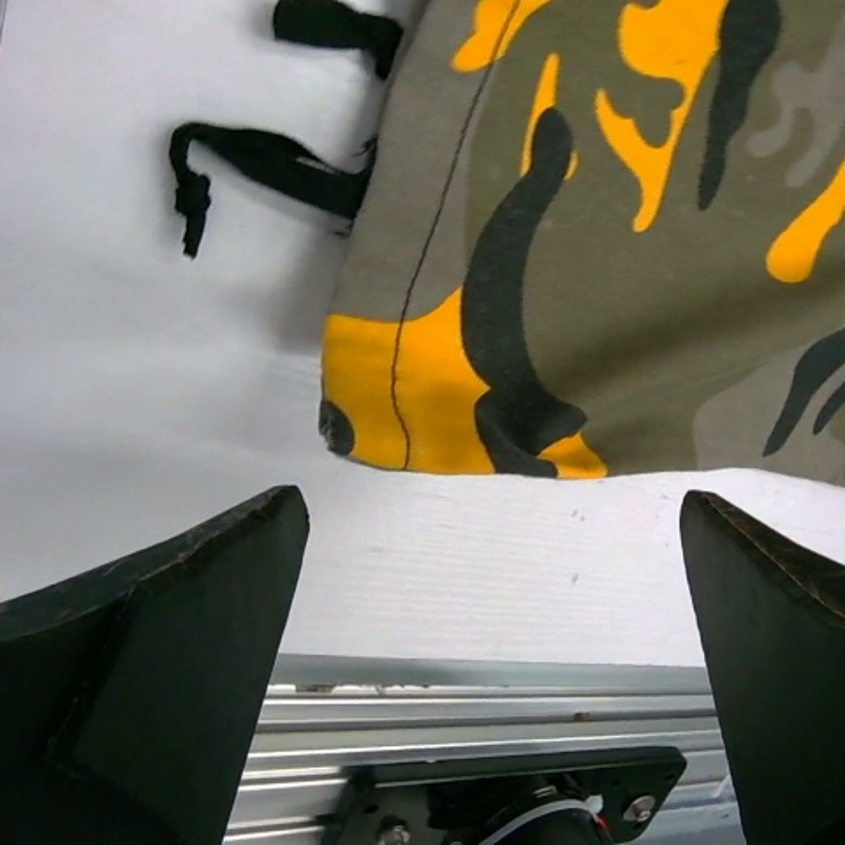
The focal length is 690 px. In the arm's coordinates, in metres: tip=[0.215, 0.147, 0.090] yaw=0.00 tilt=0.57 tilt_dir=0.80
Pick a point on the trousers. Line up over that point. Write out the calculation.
Trousers: pixel (705, 266)
Spot straight below the gripper: (413, 400)
Error right in the picture ≈ 0.105 m
Error up in the picture ≈ 0.025 m
Picture right, in the arm's axes = (cos(yaw), sin(yaw)) = (cos(0.00), sin(0.00)) = (1.000, 0.000)
Picture up, in the arm's axes = (-sin(yaw), cos(yaw)) = (0.000, 1.000)
Move = error right * picture right + error up * picture up = 0.105 * (1.000, 0.000) + 0.025 * (0.000, 1.000) = (0.105, 0.025) m
Goal = tip + move = (0.215, 0.147) + (0.105, 0.025) = (0.320, 0.172) m
Distance to move = sqrt(0.105^2 + 0.025^2) = 0.108 m
Lined up to begin with (within 0.02 m)? 0.108 >= 0.02, so no
